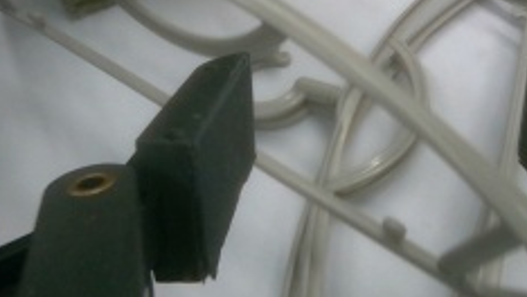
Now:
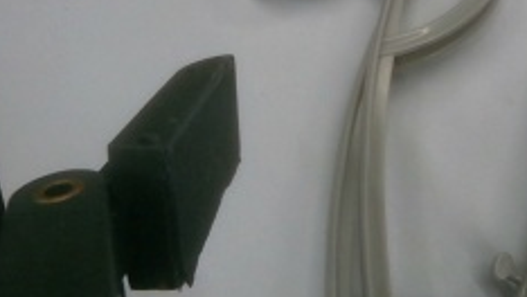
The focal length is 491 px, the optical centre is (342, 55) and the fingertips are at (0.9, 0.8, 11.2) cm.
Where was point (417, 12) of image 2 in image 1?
[358, 147]
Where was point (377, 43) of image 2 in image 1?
[321, 179]
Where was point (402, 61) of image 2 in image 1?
[341, 195]
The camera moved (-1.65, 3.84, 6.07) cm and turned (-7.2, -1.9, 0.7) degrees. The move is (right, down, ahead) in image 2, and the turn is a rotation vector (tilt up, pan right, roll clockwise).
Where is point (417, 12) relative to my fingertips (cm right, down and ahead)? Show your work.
Same point in image 1: (358, 147)
Lens distortion: small
Without the rotation = (358, 147) rotated by (7.2, 1.9, -0.7) degrees = (375, 84)
Parallax in y = 84 − 12 = 72 px
Pixels from centre = 84 − 55 = 29 px
Depth = (focal length × move down − pixels from centre × move ahead) / parallax = (491 × 3.84 − 29 × 6.07) / 72 = (1885.44 − 176.03) / 72 = 1709.41 / 72 = 23.7 cm
Right of the camera = (x − centre x) × depth / focal length = (417 − 342) × 23.7 / 491 = 3.6 cm
Down from the camera = (y − centre y) × depth / focal length = (12 − 55) × 23.7 / 491 = -2.1 cm
From the fingertips = (right, down, depth) − fingertips = (3.6, -2.1, 23.7) − (0.9, 0.8, 11.2) = (2.7, -2.9, 12.5) cm
Between the fingers? no
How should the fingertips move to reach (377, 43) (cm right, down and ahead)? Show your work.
Same point in image 1: (321, 179)
Lens distortion: small
Without the rotation = (321, 179) rotated by (7.2, 1.9, -0.7) degrees = (339, 115)
Parallax in y = 115 − 43 = 72 px
Pixels from centre = 115 − 55 = 60 px
Depth = (focal length × move down − pixels from centre × move ahead) / parallax = (491 × 3.84 − 60 × 6.07) / 72 = (1885.44 − 364.2) / 72 = 1521.24 / 72 = 21.1 cm
Right of the camera = (x − centre x) × depth / focal length = (377 − 342) × 21.1 / 491 = 1.5 cm
Down from the camera = (y − centre y) × depth / focal length = (43 − 55) × 21.1 / 491 = -0.5 cm
From the fingertips = (right, down, depth) − fingertips = (1.5, -0.5, 21.1) − (0.9, 0.8, 11.2) = (0.6, -1.3, 9.9) cm
Between the fingers? no
